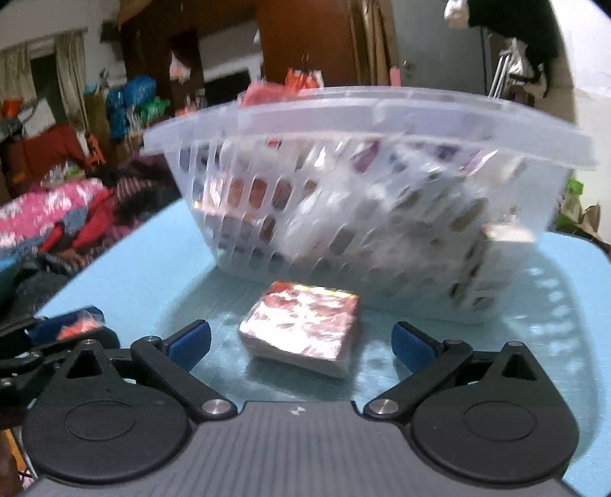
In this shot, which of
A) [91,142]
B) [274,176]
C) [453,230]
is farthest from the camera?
[91,142]

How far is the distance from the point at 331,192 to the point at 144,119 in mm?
3146

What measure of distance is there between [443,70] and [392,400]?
2.636 metres

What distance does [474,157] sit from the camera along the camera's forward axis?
0.328ft

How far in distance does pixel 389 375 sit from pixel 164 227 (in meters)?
0.312

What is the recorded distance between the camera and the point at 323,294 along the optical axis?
0.142 meters

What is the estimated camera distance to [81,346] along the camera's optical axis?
69 millimetres

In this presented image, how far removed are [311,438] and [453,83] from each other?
2.660 m

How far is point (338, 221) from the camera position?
155 mm

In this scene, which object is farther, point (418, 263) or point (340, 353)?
point (418, 263)

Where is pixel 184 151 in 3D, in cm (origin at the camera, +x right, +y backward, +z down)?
(-7.6, -16.4, -6.8)

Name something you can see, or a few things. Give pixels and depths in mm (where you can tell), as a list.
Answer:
- clear slotted basket [366,126]
- flat red packet [301,328]: 126 mm

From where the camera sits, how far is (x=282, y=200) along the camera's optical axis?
0.161 metres

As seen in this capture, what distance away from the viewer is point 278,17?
5.682 ft

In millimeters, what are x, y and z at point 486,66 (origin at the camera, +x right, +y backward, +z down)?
(1563, -1631, -1608)

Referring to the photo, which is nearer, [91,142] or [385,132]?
[385,132]

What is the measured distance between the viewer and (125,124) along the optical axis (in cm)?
245.5

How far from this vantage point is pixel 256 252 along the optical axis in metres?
0.200
